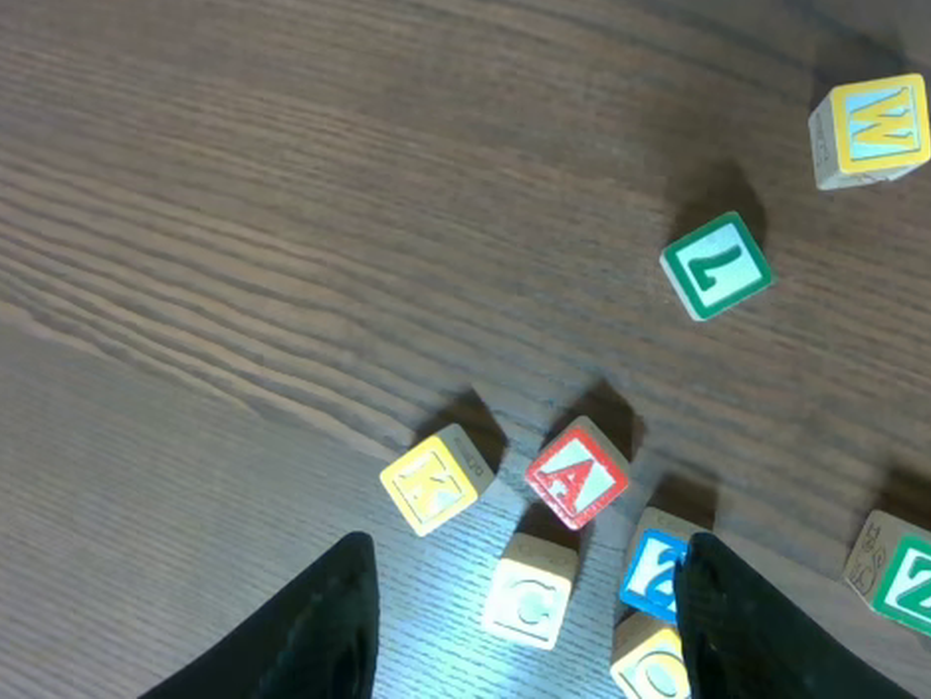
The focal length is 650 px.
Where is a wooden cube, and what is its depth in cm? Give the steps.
Pixel: (440, 478)
Edges: (399, 505), (477, 451)
Size in the image = sqrt((477 - 399)^2 + (505 - 451)^2) = 95 px
Actual size ≈ 3.8 cm
Depth = focal length * actual size / size in the image = 650 * 3.8 / 95 = 26.0 cm
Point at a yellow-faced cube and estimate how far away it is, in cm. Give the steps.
Pixel: (531, 583)
Edges: (516, 640), (545, 541)
Size in the image = sqrt((545 - 516)^2 + (640 - 541)^2) = 103 px
Actual size ≈ 3.9 cm
Depth = focal length * actual size / size in the image = 650 * 3.9 / 103 = 24.6 cm
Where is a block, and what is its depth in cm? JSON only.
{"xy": [910, 573], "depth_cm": 22.1}
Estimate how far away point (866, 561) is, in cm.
23.8
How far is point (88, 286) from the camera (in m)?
0.308
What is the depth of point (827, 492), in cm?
25.3
